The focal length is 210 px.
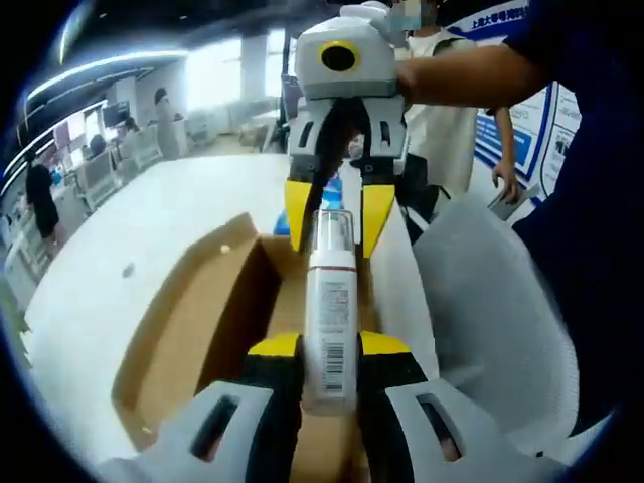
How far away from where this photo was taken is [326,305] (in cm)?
10.5

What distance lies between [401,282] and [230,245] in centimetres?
29.1

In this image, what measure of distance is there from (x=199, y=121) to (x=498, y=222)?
4932 millimetres

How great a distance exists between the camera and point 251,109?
374.9 centimetres

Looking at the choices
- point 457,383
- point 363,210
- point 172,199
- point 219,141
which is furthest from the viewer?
point 219,141

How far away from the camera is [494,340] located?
0.198 meters

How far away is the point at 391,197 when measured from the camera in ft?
0.409

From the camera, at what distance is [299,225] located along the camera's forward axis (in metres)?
0.137

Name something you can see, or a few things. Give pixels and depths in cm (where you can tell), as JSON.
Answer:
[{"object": "open cardboard box", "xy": [191, 322]}, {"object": "white bottle", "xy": [330, 322], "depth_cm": 10.0}]

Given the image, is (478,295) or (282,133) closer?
(478,295)

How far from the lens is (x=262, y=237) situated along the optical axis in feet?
0.927

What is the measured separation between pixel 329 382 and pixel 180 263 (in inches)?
12.83

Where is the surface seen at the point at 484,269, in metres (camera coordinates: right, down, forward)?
(0.243, 0.046, 0.267)

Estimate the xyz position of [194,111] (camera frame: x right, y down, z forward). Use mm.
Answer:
(-2899, -2756, 3240)

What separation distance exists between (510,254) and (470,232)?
0.290ft

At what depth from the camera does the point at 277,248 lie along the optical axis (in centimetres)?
29.0

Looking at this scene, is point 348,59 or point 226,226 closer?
point 348,59

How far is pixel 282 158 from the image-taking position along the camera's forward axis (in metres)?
0.792
